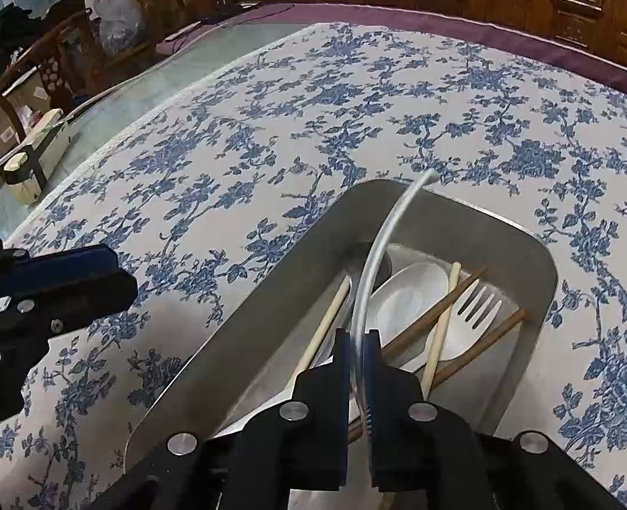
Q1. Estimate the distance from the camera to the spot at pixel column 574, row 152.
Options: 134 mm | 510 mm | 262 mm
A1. 262 mm

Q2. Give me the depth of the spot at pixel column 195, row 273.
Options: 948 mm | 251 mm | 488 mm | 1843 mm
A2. 251 mm

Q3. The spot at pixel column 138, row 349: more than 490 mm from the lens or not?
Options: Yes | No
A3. No

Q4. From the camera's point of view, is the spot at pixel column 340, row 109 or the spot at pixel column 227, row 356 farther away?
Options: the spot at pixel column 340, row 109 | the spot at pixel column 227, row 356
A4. the spot at pixel column 340, row 109

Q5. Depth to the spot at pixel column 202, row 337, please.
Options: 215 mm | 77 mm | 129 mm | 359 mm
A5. 215 mm

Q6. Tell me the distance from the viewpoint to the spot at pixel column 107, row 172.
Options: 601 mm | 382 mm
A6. 382 mm

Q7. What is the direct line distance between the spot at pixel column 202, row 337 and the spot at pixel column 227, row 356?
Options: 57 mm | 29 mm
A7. 57 mm

